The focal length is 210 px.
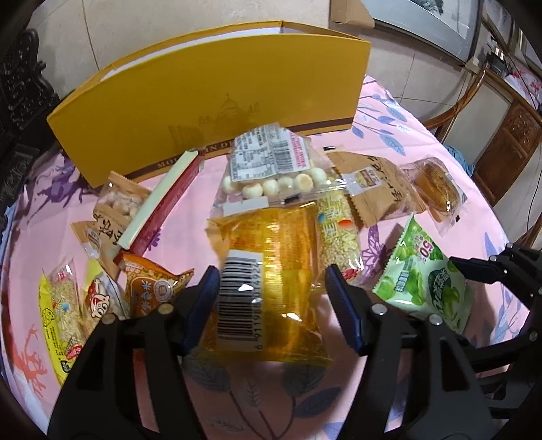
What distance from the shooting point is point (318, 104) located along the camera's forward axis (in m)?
0.194

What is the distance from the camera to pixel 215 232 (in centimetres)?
15.9

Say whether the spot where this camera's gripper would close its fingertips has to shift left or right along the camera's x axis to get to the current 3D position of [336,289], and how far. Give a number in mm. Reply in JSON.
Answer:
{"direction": "right", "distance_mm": 32}

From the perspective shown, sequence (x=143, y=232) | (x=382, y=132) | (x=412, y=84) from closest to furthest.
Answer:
(x=143, y=232) → (x=382, y=132) → (x=412, y=84)

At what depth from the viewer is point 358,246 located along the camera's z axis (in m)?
0.126

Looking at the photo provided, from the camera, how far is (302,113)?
19.8 centimetres

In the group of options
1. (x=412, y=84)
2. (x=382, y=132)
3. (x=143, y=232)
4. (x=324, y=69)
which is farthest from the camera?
(x=412, y=84)

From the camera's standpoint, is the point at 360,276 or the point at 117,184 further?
the point at 117,184

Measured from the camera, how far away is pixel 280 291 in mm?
98

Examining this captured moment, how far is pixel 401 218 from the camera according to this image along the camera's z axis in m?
0.163

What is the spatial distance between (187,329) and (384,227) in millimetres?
162

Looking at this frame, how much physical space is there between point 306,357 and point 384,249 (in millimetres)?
106

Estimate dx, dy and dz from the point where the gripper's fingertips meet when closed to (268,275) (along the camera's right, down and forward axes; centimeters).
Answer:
(-0.1, -0.5, -3.0)

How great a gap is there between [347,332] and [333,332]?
2.01 inches

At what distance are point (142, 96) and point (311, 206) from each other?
15.9cm

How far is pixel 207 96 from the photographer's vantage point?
0.149m

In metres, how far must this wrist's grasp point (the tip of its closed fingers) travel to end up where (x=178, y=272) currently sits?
0.070

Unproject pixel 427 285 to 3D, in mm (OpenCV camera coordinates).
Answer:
(108, 49, 108)

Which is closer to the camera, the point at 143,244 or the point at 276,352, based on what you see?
the point at 276,352

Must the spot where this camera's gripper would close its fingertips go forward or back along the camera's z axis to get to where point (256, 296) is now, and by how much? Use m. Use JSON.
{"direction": "back", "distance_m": 0.036}

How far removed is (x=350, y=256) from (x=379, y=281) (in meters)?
0.025

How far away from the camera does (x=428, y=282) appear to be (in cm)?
11.1

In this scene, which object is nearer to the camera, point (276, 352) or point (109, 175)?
point (276, 352)

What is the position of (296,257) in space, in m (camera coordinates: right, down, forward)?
(0.014, 0.023, 0.112)

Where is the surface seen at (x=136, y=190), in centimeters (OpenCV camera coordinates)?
(-12.7, -2.3, 16.6)

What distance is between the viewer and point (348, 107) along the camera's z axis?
0.685 feet

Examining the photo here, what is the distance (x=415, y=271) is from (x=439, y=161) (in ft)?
0.513
